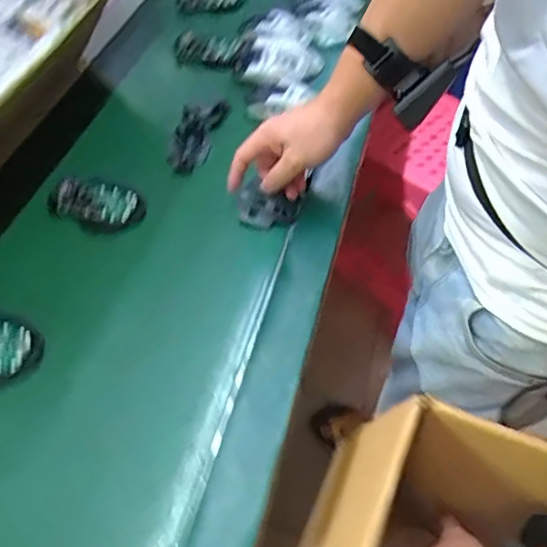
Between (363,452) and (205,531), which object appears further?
(363,452)

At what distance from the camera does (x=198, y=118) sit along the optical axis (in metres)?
0.710

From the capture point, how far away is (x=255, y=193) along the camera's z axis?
23.63 inches

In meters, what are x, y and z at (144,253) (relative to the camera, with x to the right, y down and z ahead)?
(-0.150, -0.024, 0.606)

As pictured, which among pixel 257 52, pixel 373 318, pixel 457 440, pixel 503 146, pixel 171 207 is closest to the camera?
pixel 503 146

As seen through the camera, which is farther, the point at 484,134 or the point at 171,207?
the point at 171,207

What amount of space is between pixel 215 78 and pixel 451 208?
1.396 ft

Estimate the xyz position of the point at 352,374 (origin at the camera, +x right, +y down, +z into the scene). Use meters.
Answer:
(0.189, 0.243, 1.254)

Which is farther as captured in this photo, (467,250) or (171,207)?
(171,207)

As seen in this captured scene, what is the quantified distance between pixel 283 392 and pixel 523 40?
0.325 m

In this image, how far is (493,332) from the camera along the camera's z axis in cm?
48.1

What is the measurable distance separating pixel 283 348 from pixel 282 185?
0.192 metres

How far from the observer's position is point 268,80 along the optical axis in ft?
2.370

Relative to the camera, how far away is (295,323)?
516mm

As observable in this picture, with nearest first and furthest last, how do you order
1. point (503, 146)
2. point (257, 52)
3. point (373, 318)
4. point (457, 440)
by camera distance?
point (503, 146) < point (457, 440) < point (257, 52) < point (373, 318)

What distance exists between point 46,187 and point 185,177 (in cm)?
16.5

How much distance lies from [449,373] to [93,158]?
0.578m

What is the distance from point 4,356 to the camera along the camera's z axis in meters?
0.498

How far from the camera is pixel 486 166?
1.336 feet

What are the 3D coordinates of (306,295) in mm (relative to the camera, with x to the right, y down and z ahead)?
(34, 23, 533)

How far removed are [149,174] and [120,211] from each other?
66 millimetres

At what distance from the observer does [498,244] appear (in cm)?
44.7

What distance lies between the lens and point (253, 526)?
41.0 cm
